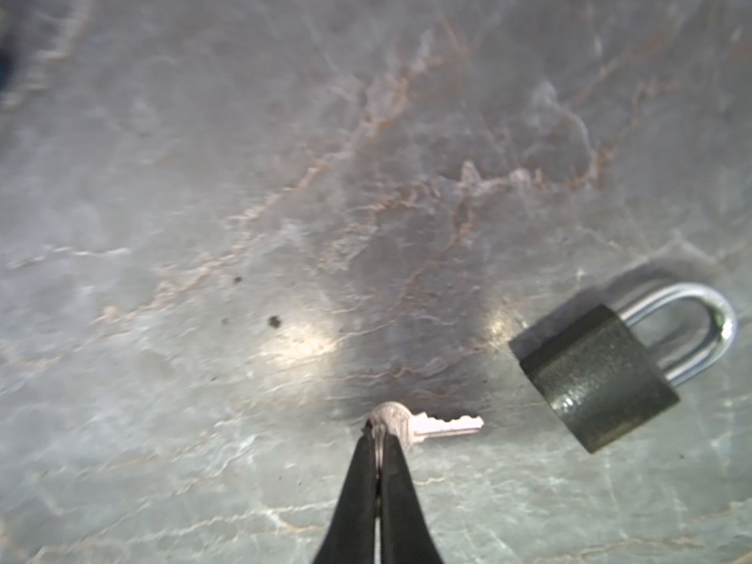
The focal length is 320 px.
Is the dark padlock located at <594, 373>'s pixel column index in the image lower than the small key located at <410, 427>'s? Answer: No.
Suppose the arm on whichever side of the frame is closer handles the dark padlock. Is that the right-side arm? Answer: Yes.
